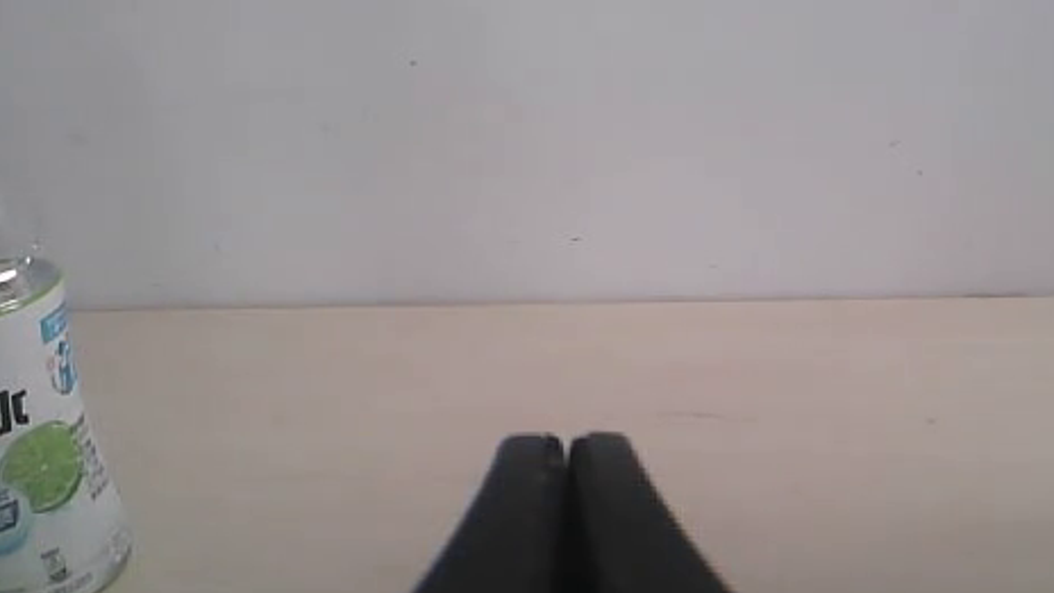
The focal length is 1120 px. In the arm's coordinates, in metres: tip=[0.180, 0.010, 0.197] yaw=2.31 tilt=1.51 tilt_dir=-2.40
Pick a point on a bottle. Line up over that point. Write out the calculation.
Bottle: at (3, 410)
Where the gripper would land: below the image
Error right in the image ≈ -0.217 m
Error up in the image ≈ 0.258 m
Image right, in the arm's axes = (cos(yaw), sin(yaw)) = (cos(2.31), sin(2.31)) = (-0.674, 0.739)
Image up, in the arm's axes = (-sin(yaw), cos(yaw)) = (-0.739, -0.674)
Move = error right * image right + error up * image up = -0.217 * (-0.674, 0.739) + 0.258 * (-0.739, -0.674) = (-0.044, -0.334) m
Goal = tip + move = (0.180, 0.010) + (-0.044, -0.334) = (0.136, -0.324) m
Length of the move = sqrt((-0.044)^2 + (-0.334)^2) = 0.337 m
Already lined up (within 0.02 m)? 0.337 >= 0.02, so no
